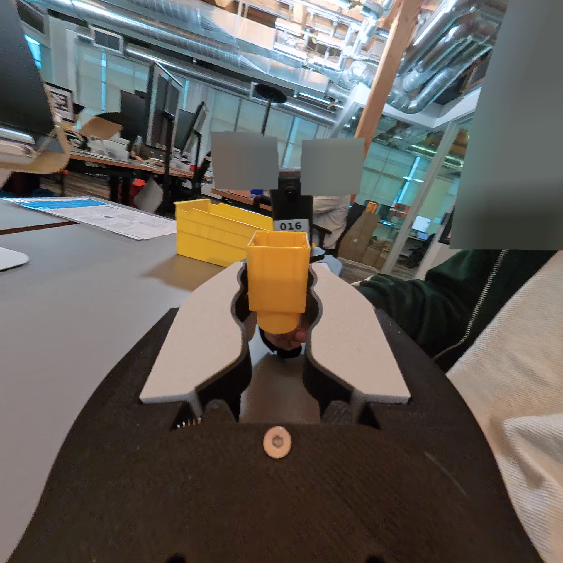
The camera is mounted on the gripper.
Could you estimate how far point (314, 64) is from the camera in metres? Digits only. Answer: 3.75
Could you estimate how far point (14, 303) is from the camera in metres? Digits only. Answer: 0.24
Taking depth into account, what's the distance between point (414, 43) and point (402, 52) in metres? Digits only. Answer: 0.11
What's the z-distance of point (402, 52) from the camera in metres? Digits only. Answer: 2.31
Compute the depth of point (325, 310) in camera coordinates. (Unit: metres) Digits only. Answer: 0.09
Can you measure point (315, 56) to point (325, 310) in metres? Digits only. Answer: 5.03
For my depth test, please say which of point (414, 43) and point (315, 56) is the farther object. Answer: point (315, 56)
